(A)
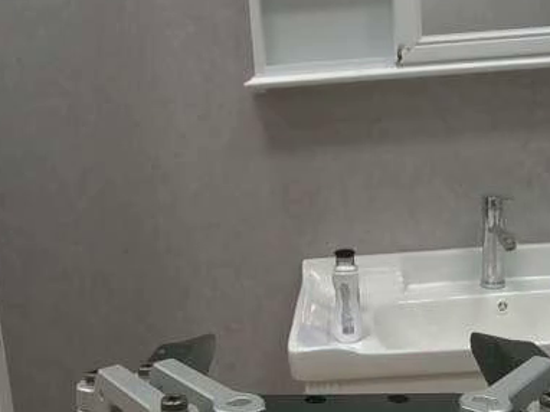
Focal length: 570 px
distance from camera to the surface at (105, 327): 1.33 metres
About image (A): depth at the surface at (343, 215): 1.24 metres
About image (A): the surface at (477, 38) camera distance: 1.06 metres
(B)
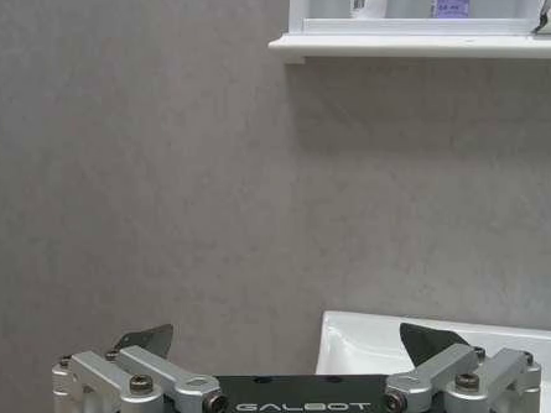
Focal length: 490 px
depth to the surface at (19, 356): 0.88 metres
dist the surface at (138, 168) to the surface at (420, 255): 0.46 metres
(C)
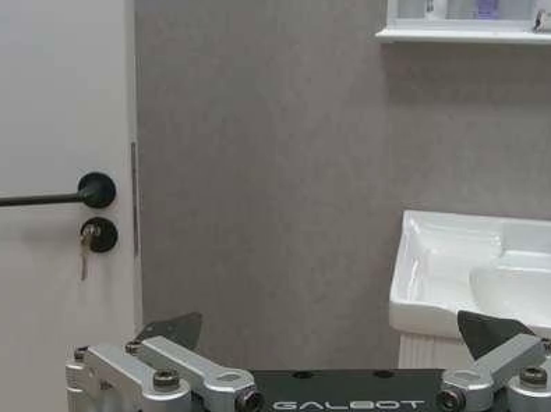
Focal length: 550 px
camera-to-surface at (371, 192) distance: 1.26 metres
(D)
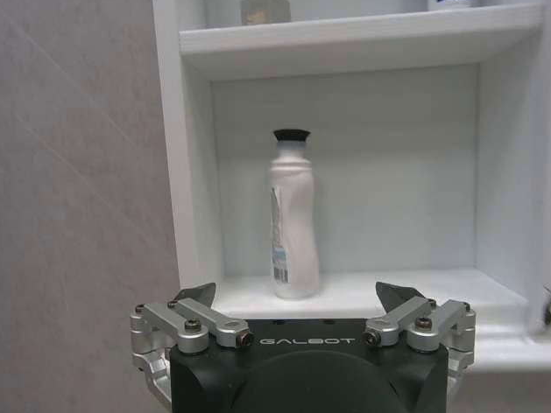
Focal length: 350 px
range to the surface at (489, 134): 0.32 metres
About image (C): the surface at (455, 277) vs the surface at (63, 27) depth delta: 0.33 metres
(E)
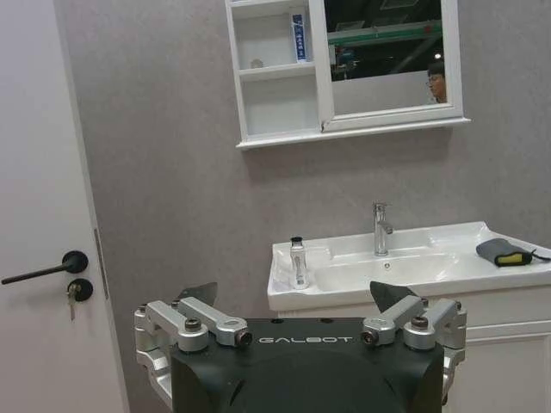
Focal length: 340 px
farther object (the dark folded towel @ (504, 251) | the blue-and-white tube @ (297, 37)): the blue-and-white tube
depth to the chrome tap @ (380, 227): 1.22 metres
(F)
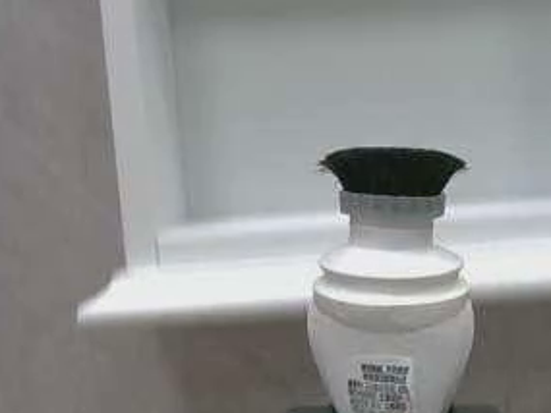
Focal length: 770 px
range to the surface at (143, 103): 0.42 metres
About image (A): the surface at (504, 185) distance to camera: 1.20 metres
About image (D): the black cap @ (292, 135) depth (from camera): 0.29 metres
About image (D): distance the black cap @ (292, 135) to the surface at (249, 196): 0.10 metres
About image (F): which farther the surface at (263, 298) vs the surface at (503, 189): the surface at (503, 189)
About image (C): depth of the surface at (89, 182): 0.77 metres
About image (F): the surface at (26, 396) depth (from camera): 0.54 metres
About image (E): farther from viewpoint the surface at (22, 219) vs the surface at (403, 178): the surface at (403, 178)
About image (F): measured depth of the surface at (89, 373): 0.53 metres
